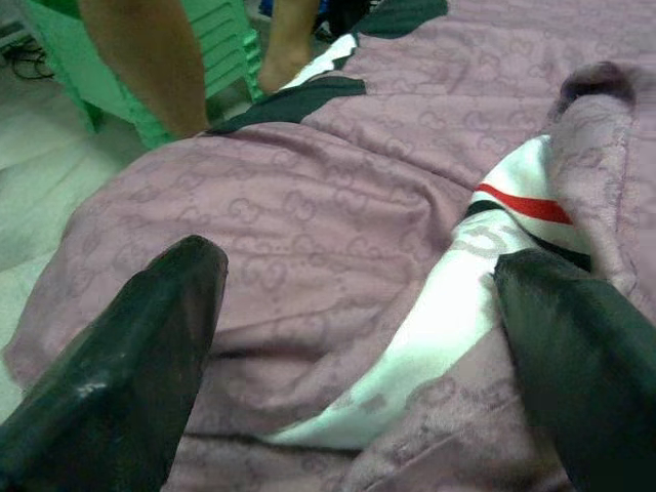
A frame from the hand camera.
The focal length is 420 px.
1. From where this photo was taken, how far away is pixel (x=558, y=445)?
Roughly 7.5 centimetres from the viewpoint.
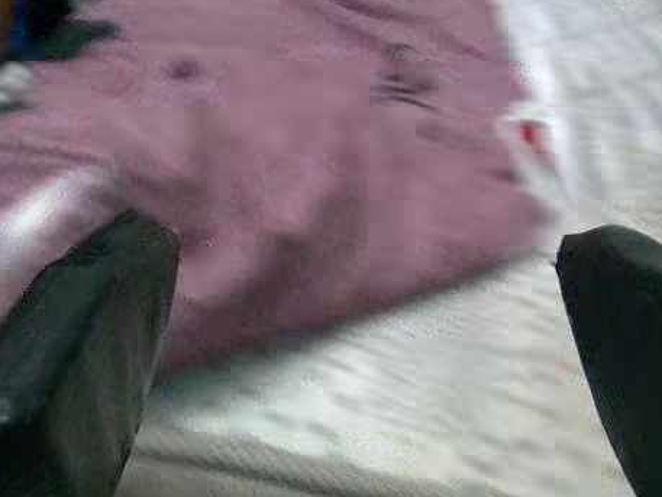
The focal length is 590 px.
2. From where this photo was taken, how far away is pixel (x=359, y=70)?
Roughly 45.4 centimetres from the viewpoint.
